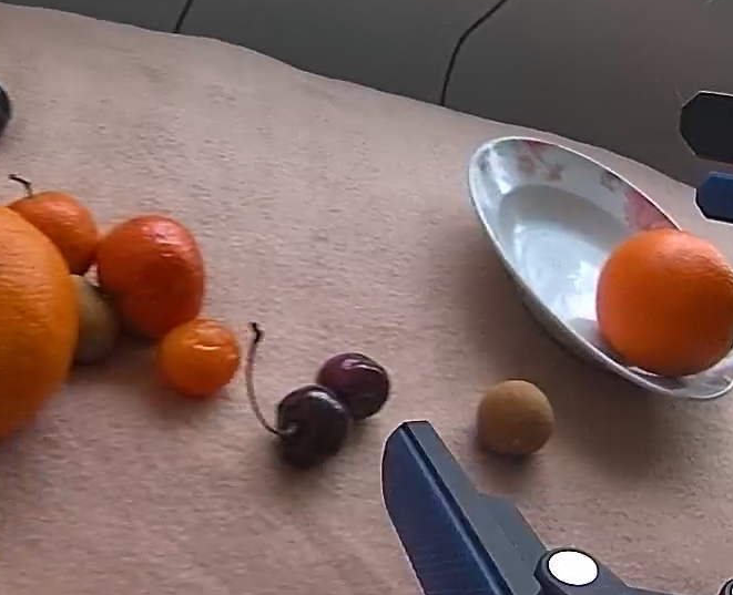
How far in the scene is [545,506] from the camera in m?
0.235

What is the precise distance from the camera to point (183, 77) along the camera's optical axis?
339 mm

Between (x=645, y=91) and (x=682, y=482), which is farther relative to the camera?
(x=645, y=91)

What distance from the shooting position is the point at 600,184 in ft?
1.295

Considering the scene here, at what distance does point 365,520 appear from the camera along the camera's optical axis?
0.202 m

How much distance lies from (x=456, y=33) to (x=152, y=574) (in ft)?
1.681

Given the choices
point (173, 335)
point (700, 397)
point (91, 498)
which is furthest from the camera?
point (700, 397)

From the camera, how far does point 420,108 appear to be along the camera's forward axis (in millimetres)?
433

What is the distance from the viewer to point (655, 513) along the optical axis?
0.838ft

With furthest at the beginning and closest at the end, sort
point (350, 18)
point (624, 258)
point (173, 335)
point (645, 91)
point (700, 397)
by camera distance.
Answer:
point (645, 91)
point (350, 18)
point (624, 258)
point (700, 397)
point (173, 335)

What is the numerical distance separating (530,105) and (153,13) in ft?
1.172

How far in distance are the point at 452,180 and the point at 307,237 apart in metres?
0.122

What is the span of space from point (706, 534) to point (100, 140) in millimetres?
321

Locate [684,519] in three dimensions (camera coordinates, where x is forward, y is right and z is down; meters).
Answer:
(0.260, 0.142, 0.093)

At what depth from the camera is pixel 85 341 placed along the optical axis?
19.2cm

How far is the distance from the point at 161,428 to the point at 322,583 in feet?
0.217

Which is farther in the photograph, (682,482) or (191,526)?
(682,482)

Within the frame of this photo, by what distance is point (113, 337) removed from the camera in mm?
198

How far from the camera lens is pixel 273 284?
0.262 m

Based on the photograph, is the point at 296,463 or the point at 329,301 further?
the point at 329,301

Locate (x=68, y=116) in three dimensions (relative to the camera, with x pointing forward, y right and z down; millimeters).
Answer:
(280, -133, -83)

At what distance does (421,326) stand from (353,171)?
0.101 meters

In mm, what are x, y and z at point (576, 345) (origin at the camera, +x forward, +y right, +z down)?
(283, 91, 21)
